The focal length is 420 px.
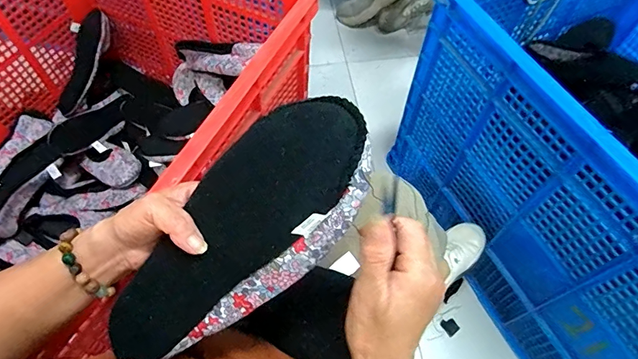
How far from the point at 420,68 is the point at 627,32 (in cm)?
67.8

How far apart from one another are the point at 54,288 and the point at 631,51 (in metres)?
1.404

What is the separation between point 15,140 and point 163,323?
0.841 metres

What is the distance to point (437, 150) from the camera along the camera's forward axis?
936 mm

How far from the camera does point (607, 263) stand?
0.642m

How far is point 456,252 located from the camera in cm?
80.4

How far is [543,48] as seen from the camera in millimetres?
1011

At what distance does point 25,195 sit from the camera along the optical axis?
0.881 m

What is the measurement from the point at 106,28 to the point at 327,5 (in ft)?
2.535

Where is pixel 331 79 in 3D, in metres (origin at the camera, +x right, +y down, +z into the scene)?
(0.035, -0.317, 1.346)

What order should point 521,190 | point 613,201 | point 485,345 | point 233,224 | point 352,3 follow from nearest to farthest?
point 233,224, point 613,201, point 521,190, point 485,345, point 352,3

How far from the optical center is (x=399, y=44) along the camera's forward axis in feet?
4.623

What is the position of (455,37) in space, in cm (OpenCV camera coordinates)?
(23.7, -24.8, 75.3)

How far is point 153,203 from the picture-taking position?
1.004ft

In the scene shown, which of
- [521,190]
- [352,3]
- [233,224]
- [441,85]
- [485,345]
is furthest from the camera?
[352,3]

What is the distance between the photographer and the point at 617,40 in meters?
1.175

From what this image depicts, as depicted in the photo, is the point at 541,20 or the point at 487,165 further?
the point at 541,20

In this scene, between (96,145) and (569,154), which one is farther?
(96,145)

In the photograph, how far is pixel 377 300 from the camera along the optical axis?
0.889 ft

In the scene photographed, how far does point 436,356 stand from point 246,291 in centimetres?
76.0

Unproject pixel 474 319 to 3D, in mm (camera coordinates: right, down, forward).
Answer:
(345, 314, 949)

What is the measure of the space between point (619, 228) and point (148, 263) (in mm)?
616

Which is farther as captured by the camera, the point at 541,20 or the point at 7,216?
the point at 541,20
